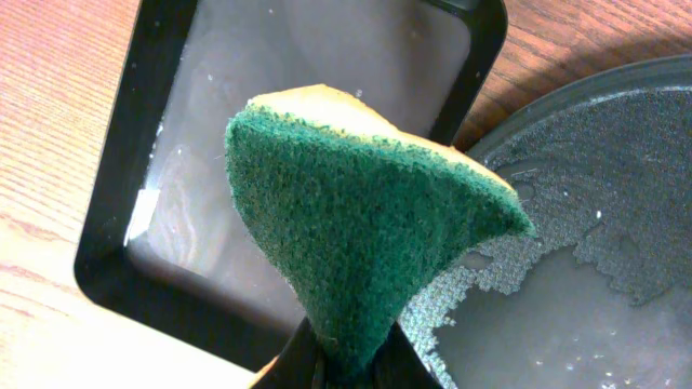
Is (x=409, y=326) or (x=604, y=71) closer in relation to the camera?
(x=604, y=71)

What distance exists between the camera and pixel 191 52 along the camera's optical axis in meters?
0.23

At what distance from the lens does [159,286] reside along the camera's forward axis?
0.27 meters

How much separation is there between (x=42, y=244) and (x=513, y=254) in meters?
0.36

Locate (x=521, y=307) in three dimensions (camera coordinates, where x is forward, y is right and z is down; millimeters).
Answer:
(254, 126, 82)

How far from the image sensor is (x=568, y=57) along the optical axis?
0.22m

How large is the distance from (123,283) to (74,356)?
104 millimetres

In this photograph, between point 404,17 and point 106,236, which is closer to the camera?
point 404,17

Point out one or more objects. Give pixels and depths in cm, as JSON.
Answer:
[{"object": "smaller rectangular black tray", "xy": [108, 259], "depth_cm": 25.6}]

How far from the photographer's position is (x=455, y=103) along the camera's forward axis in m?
0.22

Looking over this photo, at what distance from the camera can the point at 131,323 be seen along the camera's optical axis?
28.4 centimetres

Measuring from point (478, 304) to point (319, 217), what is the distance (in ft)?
0.75

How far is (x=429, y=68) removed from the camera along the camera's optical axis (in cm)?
22.3

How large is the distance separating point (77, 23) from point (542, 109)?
0.31 meters

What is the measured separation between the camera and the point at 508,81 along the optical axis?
0.22 metres

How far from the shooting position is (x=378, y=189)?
0.06 meters

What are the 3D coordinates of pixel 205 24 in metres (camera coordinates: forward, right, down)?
(0.227, -0.093, -0.112)
